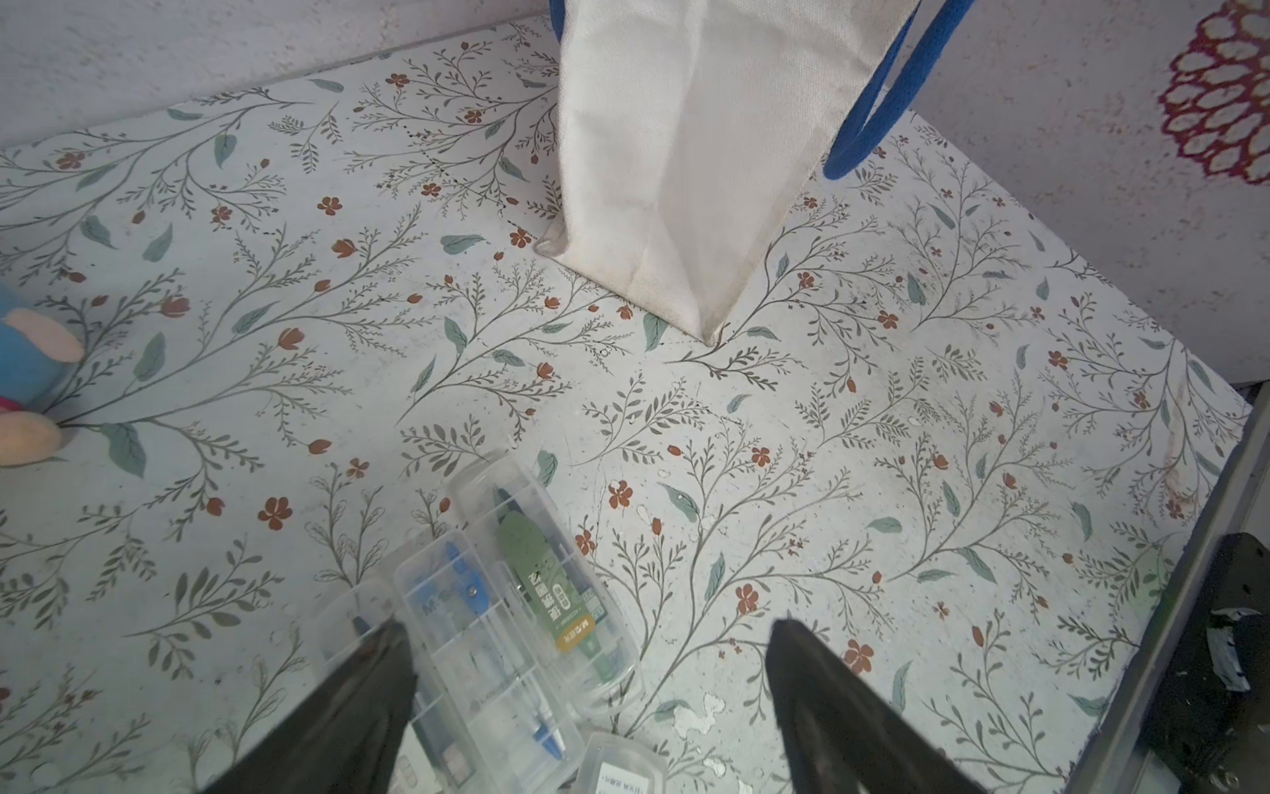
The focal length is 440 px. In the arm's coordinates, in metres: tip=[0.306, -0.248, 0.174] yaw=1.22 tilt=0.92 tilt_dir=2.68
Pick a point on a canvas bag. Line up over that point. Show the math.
Canvas bag: pixel (708, 92)
Spot straight below the gripper: (563, 630)
Gap right in the picture ~ 0.054 m
Gap up in the picture ~ 0.217 m
Picture right, in the arm's axes = (cos(yaw), sin(yaw)) = (cos(1.22), sin(1.22)) = (0.344, 0.939)
Picture up, in the arm's axes = (-sin(yaw), cos(yaw)) = (-0.939, 0.344)
Move = gap right * picture right + gap up * picture up = 0.054 * (0.344, 0.939) + 0.217 * (-0.939, 0.344) = (-0.185, 0.125) m
Goal = tip + move = (0.306, -0.248) + (-0.185, 0.125) = (0.121, -0.123) m
Distance to move = sqrt((-0.185)**2 + 0.125**2) = 0.223 m
Lined up before the move (within 0.02 m)? 0.223 >= 0.02, so no
